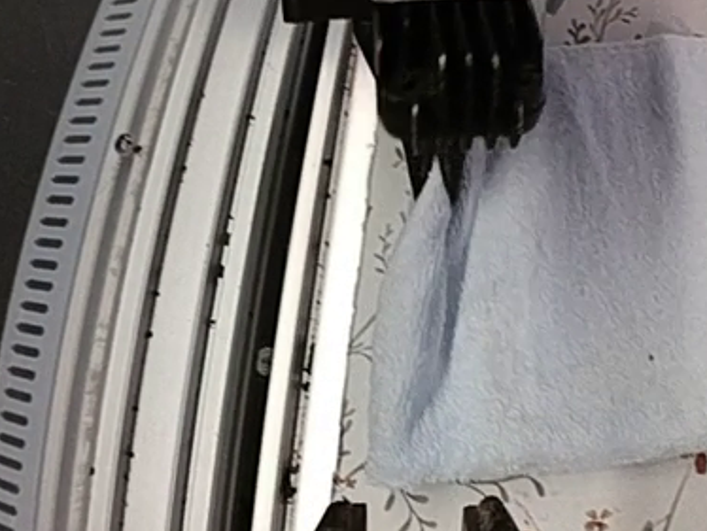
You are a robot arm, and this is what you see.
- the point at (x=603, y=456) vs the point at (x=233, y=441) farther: the point at (x=233, y=441)
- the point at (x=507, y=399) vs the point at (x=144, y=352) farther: the point at (x=144, y=352)
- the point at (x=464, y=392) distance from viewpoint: 9.4 inches
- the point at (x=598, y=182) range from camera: 9.7 inches
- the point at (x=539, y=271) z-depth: 9.6 inches
